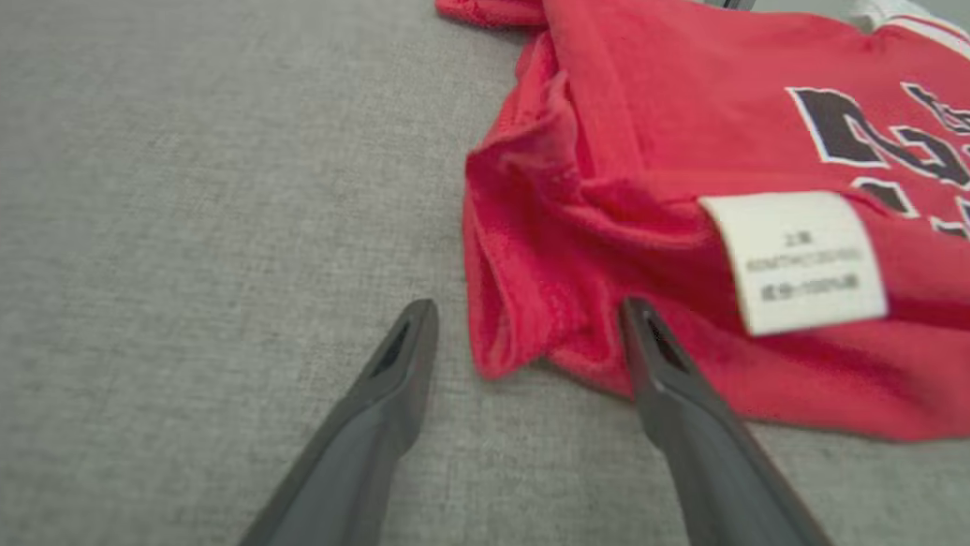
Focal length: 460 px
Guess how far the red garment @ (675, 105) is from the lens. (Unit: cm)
15.4 centimetres.
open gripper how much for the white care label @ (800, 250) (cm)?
2.6 centimetres.
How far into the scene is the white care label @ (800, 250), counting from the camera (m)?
0.081 metres.
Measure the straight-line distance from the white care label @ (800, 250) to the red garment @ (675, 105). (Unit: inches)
3.6 inches.
